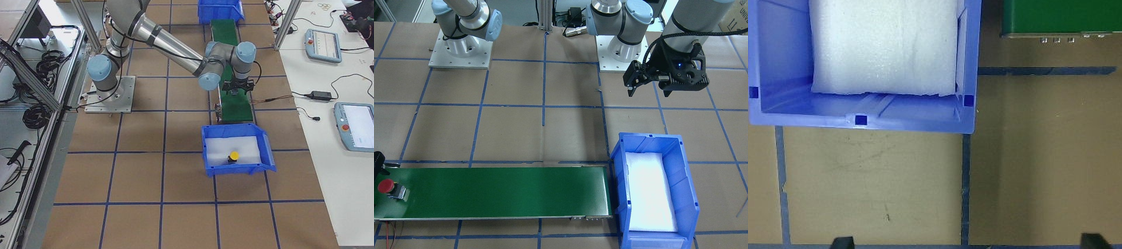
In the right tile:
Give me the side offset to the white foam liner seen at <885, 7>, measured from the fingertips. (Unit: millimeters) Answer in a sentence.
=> I need to move sideways to line up with the white foam liner seen at <885, 7>, and the move is 71 mm to the left.
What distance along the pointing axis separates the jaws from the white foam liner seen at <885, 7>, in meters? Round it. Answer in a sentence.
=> The gripper's remaining advance to be level with the white foam liner seen at <885, 7> is 0.27 m.
